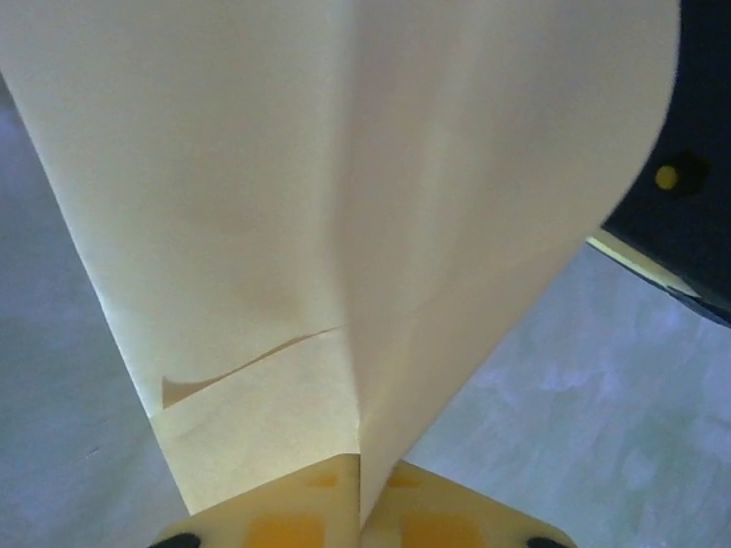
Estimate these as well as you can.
Report the depth value at the spot at pixel (75, 294). Answer in meters. -> about 0.075 meters
I want to know how far the spot at pixel (166, 384) is from the camera. Answer in meters. -> about 0.085 meters
How far does the spot at pixel (468, 318) lie from the point of view of this shot? Answer in meters. -> about 0.115 meters
